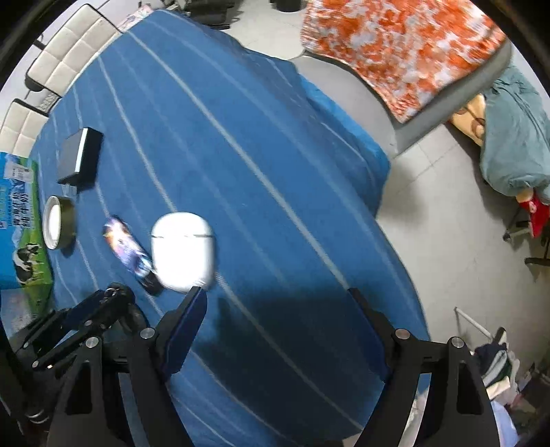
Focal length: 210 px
the surface at x=304, y=402 depth: 147 mm.
depth to the surface at x=151, y=151: 157 mm.
range to the surface at x=312, y=324: 146 mm.
direct distance the surface at x=347, y=250–the surface at x=151, y=151: 184 mm.
